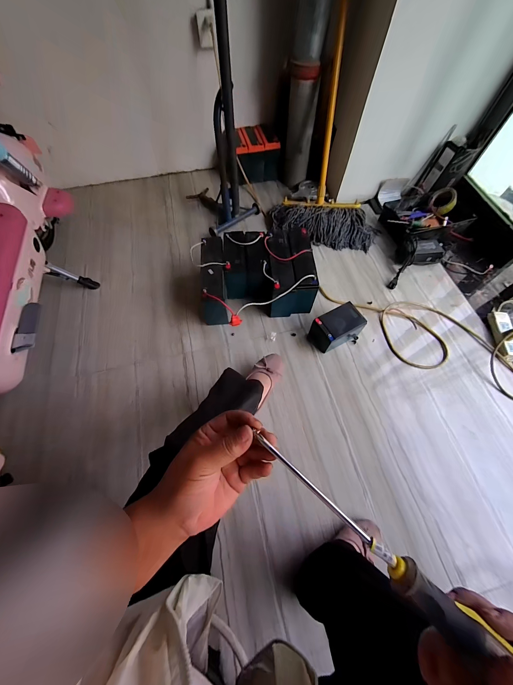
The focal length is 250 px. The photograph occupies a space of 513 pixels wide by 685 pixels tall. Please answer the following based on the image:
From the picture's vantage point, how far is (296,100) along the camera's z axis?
3.287 ft

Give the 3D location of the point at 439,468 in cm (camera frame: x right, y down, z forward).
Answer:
(51.7, 35.7, 71.1)

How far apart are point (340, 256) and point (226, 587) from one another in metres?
1.144

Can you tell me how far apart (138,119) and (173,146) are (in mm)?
167

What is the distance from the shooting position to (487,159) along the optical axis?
1315 mm

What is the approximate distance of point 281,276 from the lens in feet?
2.660

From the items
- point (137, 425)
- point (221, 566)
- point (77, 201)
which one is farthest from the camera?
point (77, 201)

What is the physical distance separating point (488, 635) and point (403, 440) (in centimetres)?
63.5

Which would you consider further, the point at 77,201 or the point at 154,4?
the point at 77,201

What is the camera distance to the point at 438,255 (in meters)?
1.005

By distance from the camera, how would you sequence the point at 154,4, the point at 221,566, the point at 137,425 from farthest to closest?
the point at 154,4
the point at 137,425
the point at 221,566

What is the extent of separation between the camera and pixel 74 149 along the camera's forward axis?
3.596 ft

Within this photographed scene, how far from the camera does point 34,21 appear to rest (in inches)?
32.15

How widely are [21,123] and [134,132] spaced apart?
410 mm

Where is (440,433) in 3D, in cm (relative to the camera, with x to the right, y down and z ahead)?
(54.2, 26.7, 74.2)

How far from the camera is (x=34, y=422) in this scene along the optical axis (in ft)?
2.495

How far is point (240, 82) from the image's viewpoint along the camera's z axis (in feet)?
3.508

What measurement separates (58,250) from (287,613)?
4.611ft

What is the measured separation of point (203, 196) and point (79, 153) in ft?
1.824

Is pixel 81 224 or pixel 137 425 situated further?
pixel 81 224

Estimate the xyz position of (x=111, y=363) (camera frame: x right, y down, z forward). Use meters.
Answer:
(-0.492, 0.071, 0.853)

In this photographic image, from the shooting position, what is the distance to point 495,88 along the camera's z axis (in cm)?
90.9

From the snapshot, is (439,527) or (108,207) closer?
(439,527)
